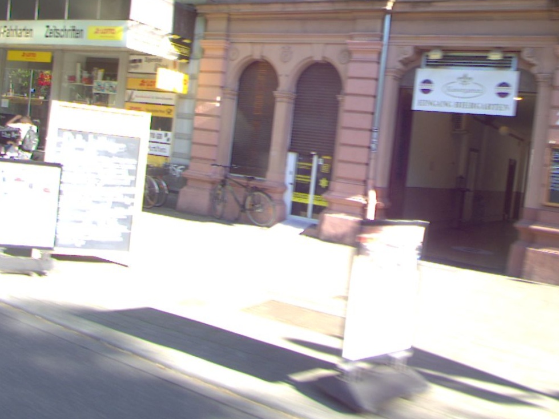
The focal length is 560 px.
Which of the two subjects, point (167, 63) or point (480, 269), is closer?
point (480, 269)

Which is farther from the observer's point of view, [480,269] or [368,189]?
[368,189]

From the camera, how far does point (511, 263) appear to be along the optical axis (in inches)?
352

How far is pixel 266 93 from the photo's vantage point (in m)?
11.9

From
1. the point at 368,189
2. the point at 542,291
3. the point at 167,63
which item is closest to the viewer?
the point at 542,291

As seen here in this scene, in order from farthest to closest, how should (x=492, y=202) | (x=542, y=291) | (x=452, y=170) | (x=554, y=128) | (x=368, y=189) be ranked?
(x=492, y=202)
(x=452, y=170)
(x=368, y=189)
(x=554, y=128)
(x=542, y=291)

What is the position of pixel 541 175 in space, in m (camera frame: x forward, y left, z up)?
(8.75, -4.25, 0.53)

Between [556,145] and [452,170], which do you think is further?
[452,170]

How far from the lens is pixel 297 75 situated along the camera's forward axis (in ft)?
37.2

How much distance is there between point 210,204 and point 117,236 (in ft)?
16.8

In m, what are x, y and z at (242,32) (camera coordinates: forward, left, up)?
(11.86, 0.78, 3.61)

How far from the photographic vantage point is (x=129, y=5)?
36.5ft

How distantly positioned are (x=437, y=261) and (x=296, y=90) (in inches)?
177

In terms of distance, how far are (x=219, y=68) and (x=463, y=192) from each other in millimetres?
8032

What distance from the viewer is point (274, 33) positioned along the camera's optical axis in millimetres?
11372

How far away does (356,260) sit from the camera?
8917 mm

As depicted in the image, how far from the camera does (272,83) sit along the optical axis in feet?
38.7

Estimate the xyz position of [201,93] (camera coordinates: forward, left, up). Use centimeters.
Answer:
(1229, 166, 240)

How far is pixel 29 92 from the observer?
56.8 ft

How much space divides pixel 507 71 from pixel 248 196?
5524mm

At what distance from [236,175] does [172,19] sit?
135 inches

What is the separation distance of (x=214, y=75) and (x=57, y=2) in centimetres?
360

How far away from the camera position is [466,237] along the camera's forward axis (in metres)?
13.5
